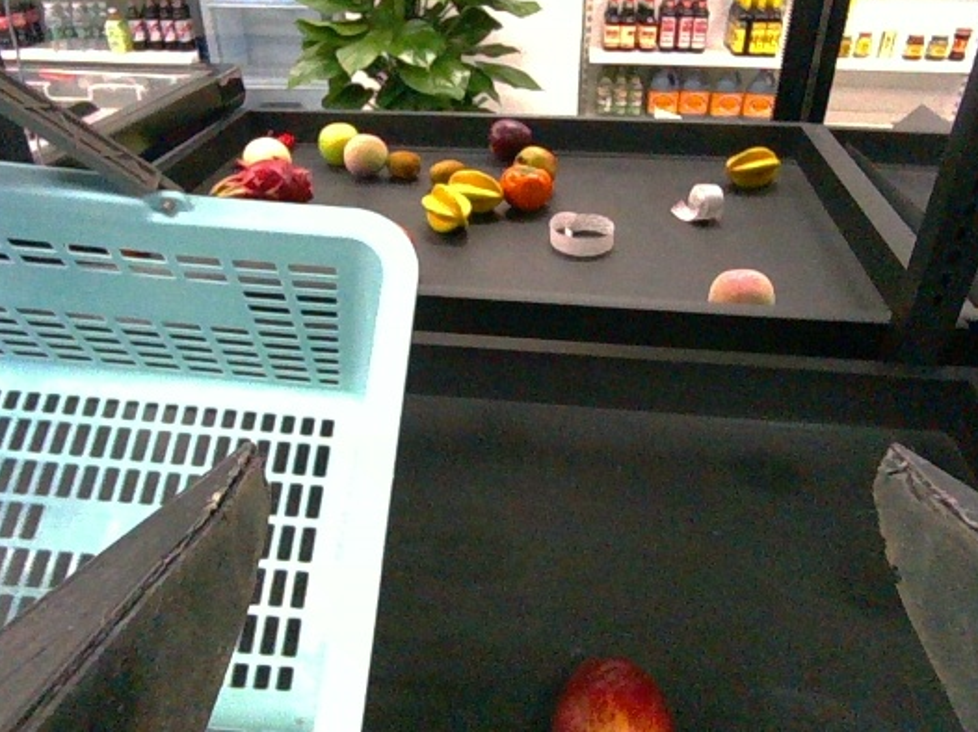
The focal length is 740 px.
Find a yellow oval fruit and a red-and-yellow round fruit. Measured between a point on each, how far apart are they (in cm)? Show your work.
Yellow oval fruit: at (476, 186), depth: about 123.9 cm
Red-and-yellow round fruit: at (608, 699), depth: about 46.9 cm
Offset in the image plane: about 45.1 cm
Depth offset = 123.9 - 46.9 = 77.0 cm
Total distance = sqrt(offset in the image plane^2 + depth offset^2) = sqrt(45.1^2 + 77.0^2) = 89.2 cm
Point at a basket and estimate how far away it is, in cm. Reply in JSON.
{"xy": [140, 249], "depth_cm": 38.7}
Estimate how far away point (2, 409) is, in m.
0.496
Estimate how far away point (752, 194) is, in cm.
133.9
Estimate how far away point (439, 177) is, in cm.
133.5
